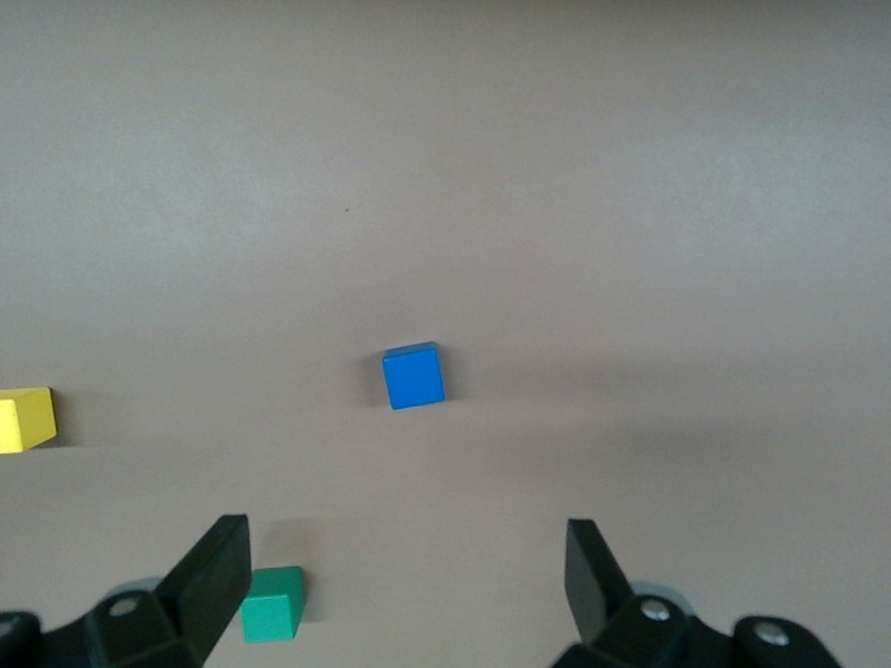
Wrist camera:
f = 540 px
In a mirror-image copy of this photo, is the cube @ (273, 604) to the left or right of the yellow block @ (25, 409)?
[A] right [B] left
[B]

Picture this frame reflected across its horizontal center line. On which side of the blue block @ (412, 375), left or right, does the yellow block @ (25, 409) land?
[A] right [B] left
[B]

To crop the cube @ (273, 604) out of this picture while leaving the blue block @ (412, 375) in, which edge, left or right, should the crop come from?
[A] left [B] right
[A]

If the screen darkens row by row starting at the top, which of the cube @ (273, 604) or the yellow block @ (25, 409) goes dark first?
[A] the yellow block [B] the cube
[A]

